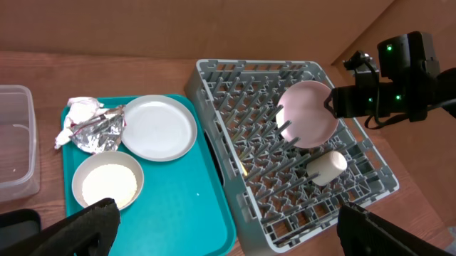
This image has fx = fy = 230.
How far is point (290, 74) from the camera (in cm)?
83.2
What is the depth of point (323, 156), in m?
0.619
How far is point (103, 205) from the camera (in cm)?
8.5
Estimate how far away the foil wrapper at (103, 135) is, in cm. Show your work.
Actual size ≈ 7.5 cm
Opposite edges: (95, 116), (110, 150)
Apparent size = sqrt((110 - 95)^2 + (150 - 116)^2) = 37 px
Distance = focal length * actual size / apparent size = 230 * 7.5 / 37 = 46.6 cm
